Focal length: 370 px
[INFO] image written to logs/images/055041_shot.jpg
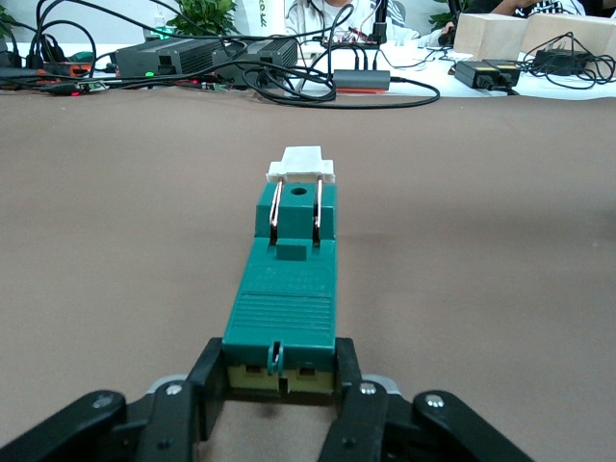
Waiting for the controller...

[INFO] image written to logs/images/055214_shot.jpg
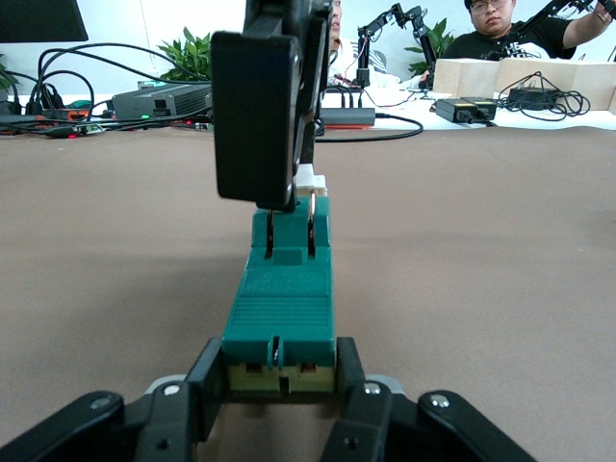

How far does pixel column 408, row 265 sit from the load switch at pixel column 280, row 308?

About 11cm.

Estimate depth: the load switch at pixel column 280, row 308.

About 15cm.

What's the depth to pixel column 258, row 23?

About 13cm.

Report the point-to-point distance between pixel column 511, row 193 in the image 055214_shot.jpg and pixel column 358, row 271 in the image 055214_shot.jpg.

About 20cm.

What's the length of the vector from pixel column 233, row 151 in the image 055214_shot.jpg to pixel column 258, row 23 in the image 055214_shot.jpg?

About 5cm.

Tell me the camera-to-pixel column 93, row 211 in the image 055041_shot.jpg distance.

About 28cm.

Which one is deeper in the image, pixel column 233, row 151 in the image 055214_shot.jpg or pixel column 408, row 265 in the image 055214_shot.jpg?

Pixel column 408, row 265 in the image 055214_shot.jpg.

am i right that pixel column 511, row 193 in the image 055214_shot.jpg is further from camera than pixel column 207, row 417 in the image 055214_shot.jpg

Yes.

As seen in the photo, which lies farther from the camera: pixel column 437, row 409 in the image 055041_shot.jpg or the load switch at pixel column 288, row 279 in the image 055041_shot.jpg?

The load switch at pixel column 288, row 279 in the image 055041_shot.jpg.

